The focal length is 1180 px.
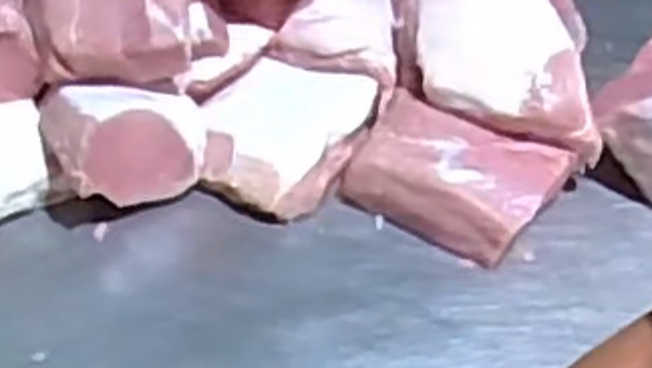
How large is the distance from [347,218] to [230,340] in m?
0.157

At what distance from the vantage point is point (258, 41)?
1.031 metres

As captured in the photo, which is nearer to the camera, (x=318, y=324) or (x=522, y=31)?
(x=318, y=324)

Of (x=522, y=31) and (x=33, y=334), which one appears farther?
(x=522, y=31)

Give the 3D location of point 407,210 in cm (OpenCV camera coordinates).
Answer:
(6.3, 2.0, 91.3)

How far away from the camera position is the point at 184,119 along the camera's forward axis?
0.947m

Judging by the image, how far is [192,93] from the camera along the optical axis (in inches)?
38.37

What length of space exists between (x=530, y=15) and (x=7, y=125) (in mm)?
433

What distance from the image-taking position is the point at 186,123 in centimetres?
94.7

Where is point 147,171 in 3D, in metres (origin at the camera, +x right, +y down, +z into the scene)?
(-0.138, -0.009, 0.914)

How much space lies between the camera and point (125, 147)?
897mm

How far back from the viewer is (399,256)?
90.3cm

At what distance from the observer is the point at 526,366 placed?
819mm

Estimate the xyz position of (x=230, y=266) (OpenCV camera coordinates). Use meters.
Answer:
(-0.074, 0.064, 0.905)

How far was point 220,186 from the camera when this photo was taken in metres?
0.943

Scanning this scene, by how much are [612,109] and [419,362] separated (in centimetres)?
28.4

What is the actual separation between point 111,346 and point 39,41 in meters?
0.269

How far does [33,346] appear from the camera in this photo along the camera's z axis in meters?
0.824

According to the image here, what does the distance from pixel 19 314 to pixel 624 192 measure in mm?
491

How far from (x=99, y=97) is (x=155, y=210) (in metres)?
0.099
